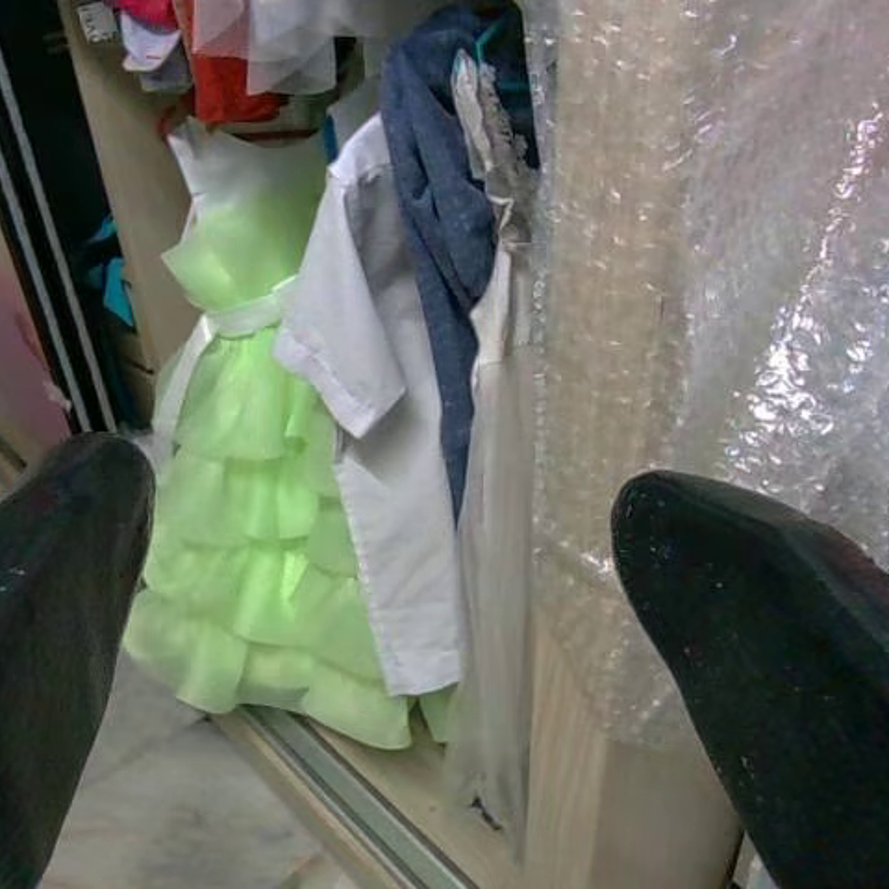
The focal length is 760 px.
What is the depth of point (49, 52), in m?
0.868
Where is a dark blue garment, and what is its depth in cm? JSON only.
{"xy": [447, 213], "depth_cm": 53.9}
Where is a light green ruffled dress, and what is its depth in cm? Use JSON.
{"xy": [250, 615], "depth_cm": 80.2}
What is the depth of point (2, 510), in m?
0.075
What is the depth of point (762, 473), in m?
0.311
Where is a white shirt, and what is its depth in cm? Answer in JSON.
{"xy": [352, 338], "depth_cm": 57.1}
